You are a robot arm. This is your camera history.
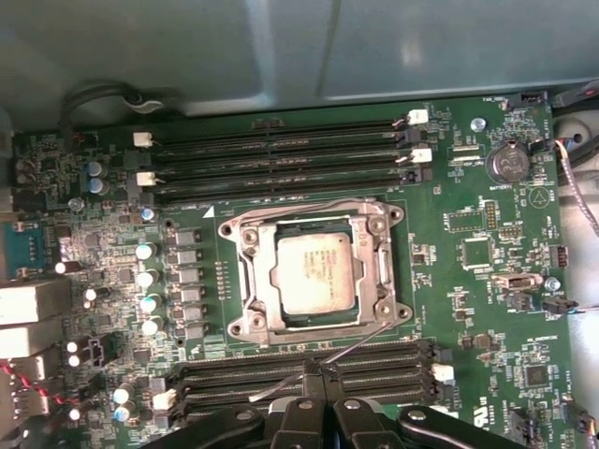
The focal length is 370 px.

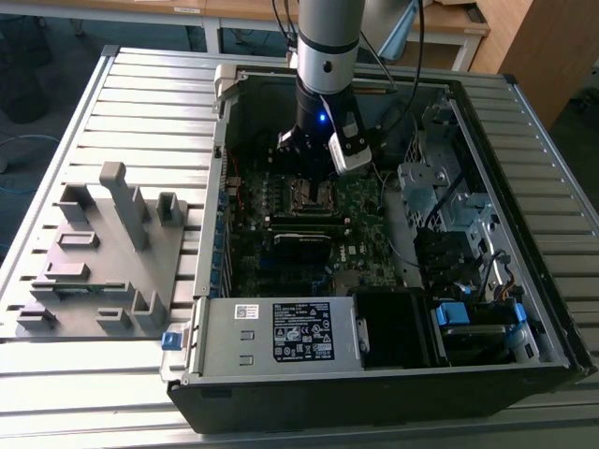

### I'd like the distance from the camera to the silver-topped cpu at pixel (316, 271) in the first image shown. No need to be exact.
about 20 cm

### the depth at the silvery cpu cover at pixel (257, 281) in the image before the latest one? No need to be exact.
about 20 cm

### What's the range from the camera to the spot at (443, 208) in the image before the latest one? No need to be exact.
about 21 cm

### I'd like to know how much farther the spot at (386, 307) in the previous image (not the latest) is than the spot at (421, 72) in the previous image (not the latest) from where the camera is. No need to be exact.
about 3 cm

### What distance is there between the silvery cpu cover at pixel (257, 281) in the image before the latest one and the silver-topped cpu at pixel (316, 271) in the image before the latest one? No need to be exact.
about 3 cm

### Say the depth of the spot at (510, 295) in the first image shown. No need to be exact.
about 21 cm

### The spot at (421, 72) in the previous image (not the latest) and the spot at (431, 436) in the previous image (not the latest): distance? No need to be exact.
about 15 cm

